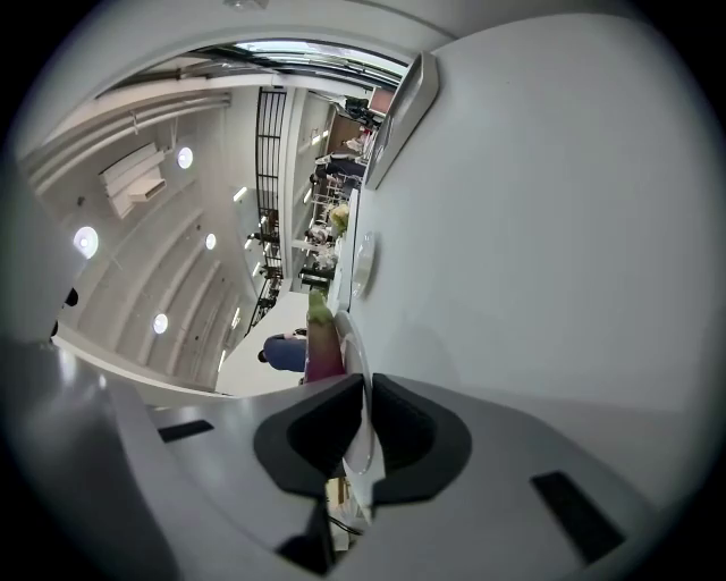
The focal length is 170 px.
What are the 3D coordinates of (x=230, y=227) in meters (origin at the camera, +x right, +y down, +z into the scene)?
(-4.648, -2.307, 4.710)

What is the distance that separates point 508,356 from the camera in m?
0.071

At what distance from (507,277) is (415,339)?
0.101 meters

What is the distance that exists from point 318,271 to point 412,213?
794mm

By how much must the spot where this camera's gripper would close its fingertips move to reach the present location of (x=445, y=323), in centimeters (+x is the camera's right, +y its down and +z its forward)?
(6.7, -3.1, 1.8)

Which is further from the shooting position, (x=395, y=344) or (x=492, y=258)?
(x=395, y=344)

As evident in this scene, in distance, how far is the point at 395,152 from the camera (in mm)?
285

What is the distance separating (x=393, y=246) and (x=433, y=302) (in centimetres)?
13.9

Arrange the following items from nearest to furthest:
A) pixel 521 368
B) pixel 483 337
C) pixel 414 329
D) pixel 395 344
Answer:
pixel 521 368 → pixel 483 337 → pixel 414 329 → pixel 395 344

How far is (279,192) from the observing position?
461.5 centimetres

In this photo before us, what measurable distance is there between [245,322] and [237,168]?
5.740 meters

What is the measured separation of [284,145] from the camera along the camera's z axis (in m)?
3.593

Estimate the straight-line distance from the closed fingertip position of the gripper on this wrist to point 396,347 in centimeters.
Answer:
9.8

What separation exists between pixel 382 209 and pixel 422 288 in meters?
0.247

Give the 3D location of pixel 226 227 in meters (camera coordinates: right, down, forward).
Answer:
(-4.776, -2.295, 4.621)

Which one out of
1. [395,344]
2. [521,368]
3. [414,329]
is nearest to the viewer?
[521,368]

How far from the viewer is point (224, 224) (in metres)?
4.507

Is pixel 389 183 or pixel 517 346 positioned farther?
pixel 389 183

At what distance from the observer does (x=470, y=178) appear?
11.0 cm

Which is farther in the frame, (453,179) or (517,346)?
(453,179)

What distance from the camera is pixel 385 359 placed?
22.1 centimetres

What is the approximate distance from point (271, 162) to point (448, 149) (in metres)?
6.227

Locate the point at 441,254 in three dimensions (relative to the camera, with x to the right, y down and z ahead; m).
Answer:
(0.064, -0.035, 0.140)

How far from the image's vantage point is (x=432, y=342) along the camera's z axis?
0.135m

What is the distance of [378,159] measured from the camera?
13.48 inches

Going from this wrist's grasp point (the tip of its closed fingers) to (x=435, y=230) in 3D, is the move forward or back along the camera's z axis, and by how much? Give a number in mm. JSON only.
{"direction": "forward", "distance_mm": 47}

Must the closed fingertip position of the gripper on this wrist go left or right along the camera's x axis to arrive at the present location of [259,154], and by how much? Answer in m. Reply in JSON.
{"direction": "left", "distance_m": 3.204}
